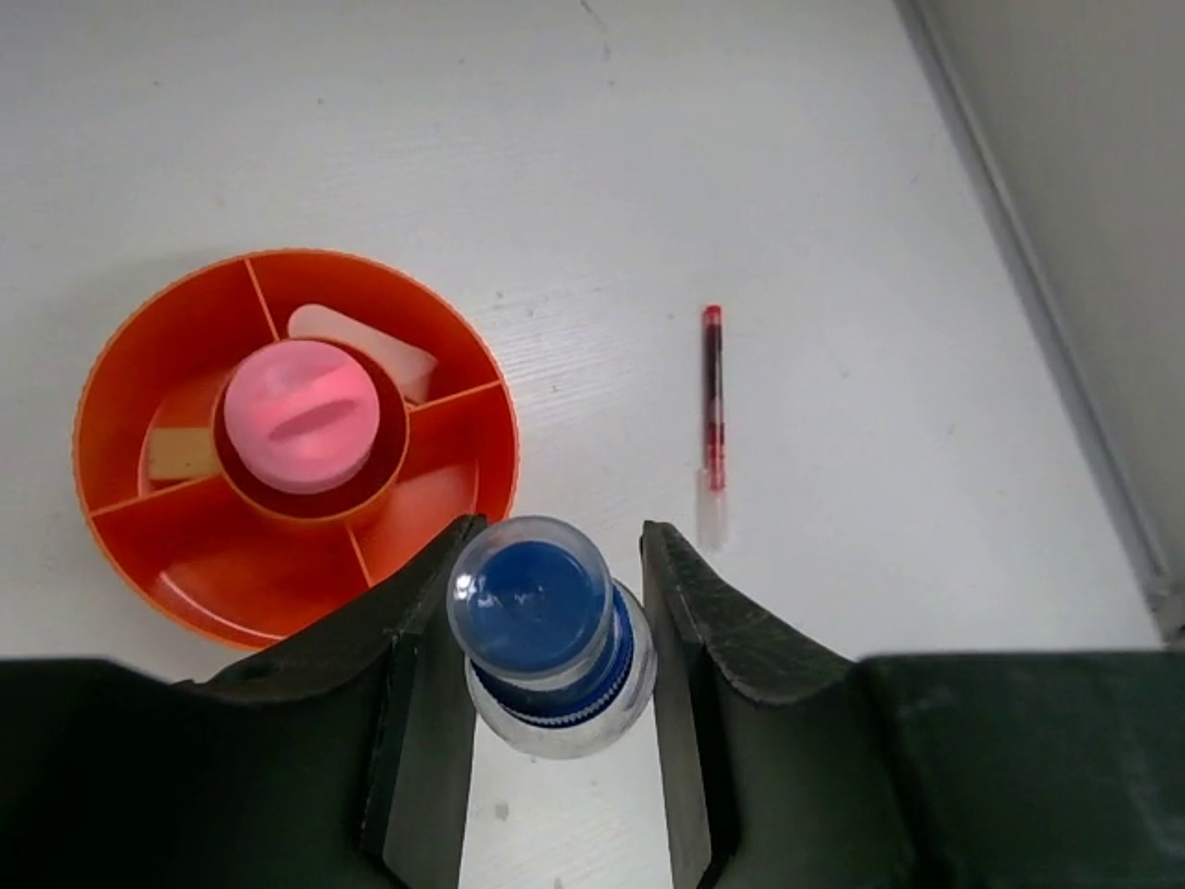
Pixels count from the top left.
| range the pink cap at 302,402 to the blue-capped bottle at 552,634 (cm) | 13.7 |
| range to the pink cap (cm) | 19.7 |
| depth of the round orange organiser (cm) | 29.7 |
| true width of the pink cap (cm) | 4.1 |
